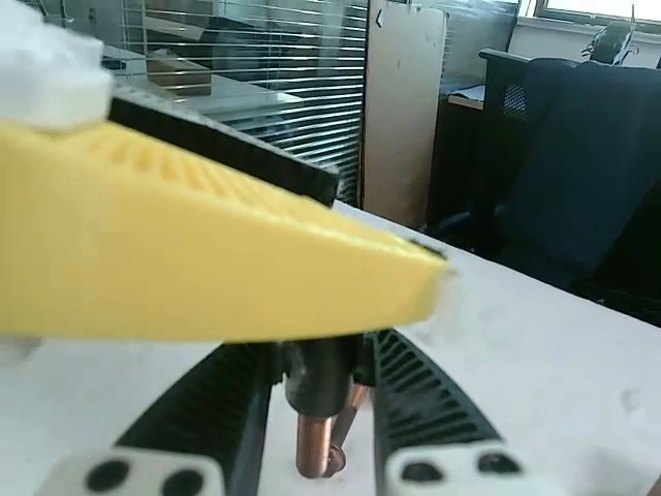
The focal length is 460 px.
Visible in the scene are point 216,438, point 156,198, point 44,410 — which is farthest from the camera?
point 44,410

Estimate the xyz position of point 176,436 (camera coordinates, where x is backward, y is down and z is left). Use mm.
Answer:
(-83, 34, 29)

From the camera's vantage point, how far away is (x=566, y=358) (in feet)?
1.164

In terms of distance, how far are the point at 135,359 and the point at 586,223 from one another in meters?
0.542

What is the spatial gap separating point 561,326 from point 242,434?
1.201ft

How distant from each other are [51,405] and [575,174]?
1.904ft

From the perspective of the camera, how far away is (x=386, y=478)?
75 mm

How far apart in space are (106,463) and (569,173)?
615mm

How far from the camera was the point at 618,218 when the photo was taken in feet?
1.904

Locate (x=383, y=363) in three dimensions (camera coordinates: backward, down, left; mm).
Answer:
(-110, 27, -10)

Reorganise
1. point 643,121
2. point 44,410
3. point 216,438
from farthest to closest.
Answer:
point 643,121 → point 44,410 → point 216,438

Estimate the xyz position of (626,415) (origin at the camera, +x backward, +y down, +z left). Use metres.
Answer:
(-0.310, 0.111, -0.190)

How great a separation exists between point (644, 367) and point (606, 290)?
36.9 cm

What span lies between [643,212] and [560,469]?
446mm

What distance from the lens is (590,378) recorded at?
0.338 m

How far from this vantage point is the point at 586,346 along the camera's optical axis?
1.214 feet

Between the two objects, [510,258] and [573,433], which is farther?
[510,258]

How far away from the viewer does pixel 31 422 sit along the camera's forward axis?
24.8 centimetres

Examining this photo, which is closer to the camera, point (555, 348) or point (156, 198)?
point (156, 198)

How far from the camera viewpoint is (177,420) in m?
0.088

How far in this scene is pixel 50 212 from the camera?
0.055 metres

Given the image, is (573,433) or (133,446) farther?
(573,433)

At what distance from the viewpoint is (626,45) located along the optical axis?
4.764 feet
